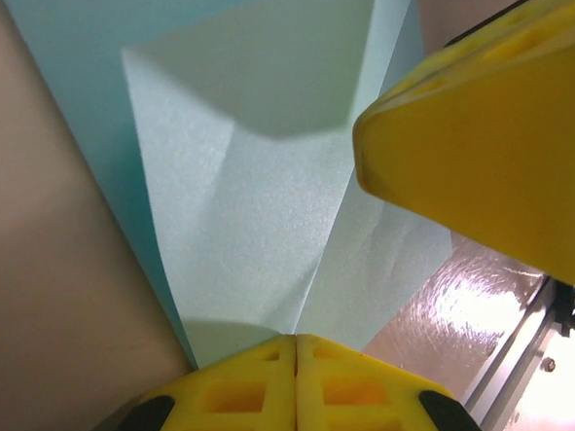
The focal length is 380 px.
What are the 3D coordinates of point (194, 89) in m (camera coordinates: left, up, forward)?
(0.016, 0.022, 0.067)

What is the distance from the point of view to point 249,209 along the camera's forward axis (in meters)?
0.079

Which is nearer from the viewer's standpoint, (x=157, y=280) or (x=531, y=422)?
(x=157, y=280)

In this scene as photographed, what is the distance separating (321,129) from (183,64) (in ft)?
0.119

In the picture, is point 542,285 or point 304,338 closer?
point 304,338

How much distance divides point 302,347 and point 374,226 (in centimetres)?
4.4

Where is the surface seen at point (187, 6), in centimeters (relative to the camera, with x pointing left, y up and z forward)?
(1.7, 3.6, 6.4)

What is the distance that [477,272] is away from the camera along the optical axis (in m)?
0.167

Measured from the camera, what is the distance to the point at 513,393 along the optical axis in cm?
23.0

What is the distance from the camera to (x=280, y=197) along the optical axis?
3.33 inches

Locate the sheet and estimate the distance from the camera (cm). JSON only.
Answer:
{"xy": [250, 193], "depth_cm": 7.9}

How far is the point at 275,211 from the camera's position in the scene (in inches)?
3.32

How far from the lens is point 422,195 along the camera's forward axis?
0.065 metres

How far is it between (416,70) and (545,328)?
25.6 centimetres

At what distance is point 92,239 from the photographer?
0.062 meters

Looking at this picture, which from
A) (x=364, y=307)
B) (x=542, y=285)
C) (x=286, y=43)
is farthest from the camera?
(x=542, y=285)

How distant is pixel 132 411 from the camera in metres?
0.062
